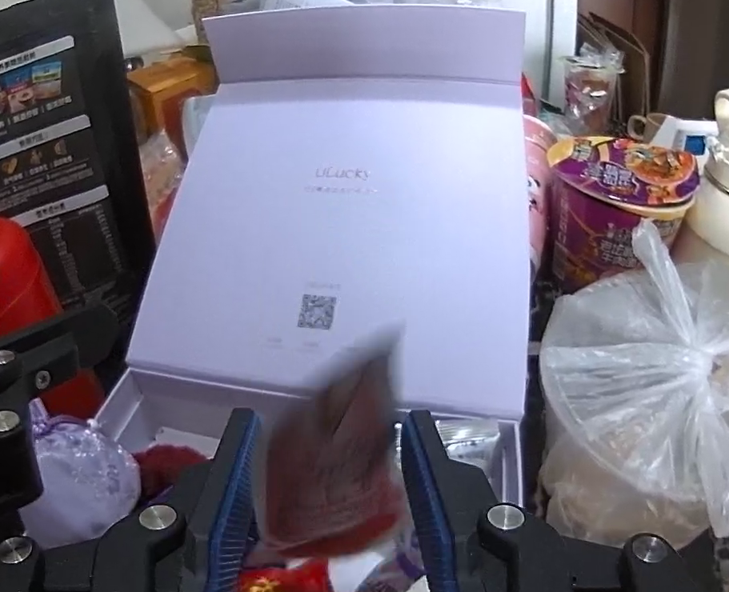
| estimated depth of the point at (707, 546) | 209 millimetres |
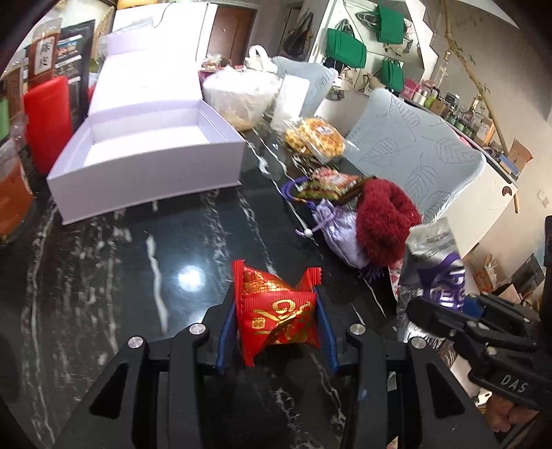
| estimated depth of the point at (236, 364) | 118 millimetres |
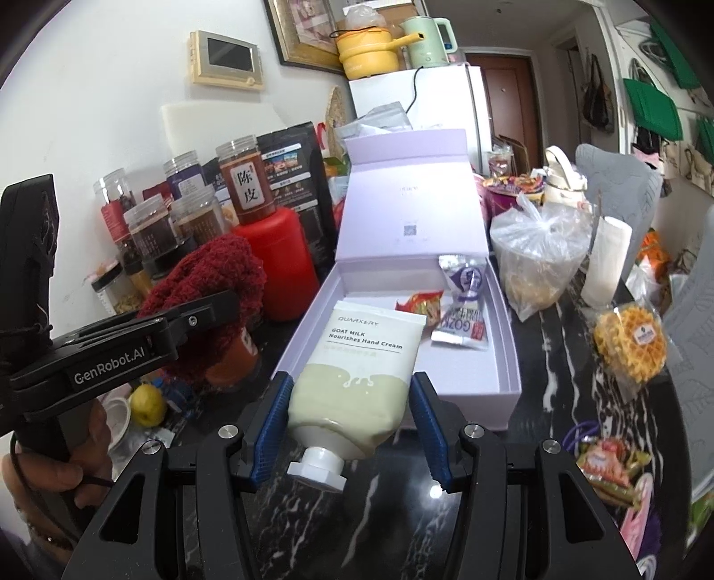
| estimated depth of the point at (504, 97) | 2398 millimetres |
